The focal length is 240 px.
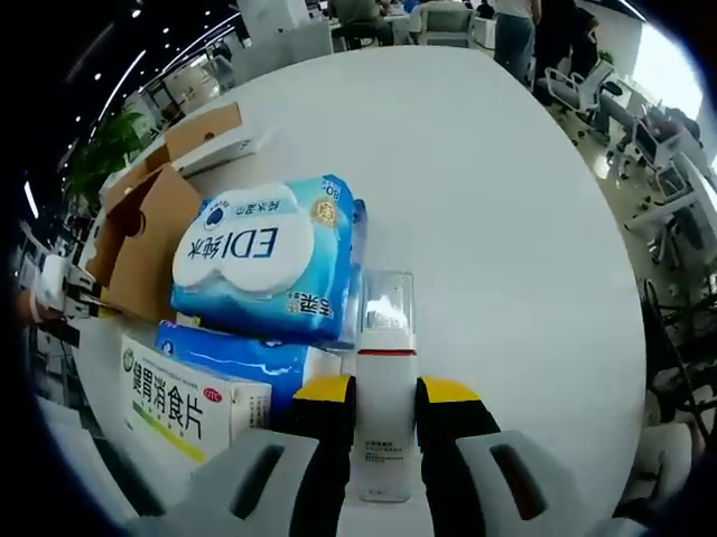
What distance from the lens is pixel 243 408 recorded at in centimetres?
6.5

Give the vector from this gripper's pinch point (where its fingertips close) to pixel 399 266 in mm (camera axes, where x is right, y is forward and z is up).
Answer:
(8, 47, 60)

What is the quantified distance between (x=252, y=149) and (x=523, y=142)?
1.229 feet

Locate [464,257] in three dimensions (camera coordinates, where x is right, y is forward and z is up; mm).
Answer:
(69, 170, 11)

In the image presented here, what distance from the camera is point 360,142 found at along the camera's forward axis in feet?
0.81

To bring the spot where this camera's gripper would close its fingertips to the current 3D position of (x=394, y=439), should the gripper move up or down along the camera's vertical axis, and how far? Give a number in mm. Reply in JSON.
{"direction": "down", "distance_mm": 22}

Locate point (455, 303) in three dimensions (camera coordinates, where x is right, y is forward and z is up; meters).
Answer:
(0.057, 0.157, -0.022)

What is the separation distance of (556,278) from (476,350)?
93mm

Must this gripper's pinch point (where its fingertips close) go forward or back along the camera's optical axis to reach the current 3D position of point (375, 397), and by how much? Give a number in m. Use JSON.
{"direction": "back", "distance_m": 0.030}

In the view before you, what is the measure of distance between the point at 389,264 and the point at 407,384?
0.10 meters

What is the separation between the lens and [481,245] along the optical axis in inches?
6.76

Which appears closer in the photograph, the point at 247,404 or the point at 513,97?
the point at 247,404

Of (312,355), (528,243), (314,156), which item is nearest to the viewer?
(312,355)

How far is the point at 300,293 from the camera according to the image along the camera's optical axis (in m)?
0.11

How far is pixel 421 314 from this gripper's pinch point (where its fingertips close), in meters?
0.05

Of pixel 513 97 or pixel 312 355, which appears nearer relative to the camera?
pixel 312 355

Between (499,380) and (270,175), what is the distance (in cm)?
30.7

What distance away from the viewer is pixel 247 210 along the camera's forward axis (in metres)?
0.13

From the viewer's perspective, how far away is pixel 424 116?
257 millimetres

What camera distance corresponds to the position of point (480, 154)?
0.21 metres

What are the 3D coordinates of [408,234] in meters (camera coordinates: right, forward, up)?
(0.028, 0.185, 0.030)

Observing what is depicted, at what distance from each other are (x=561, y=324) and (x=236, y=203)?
24.9 cm

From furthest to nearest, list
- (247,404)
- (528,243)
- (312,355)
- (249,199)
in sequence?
(528,243) → (249,199) → (312,355) → (247,404)

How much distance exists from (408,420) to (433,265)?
0.11 metres

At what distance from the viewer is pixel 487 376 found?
0.13 metres

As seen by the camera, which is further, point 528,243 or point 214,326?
point 528,243

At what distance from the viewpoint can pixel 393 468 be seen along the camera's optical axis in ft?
0.28
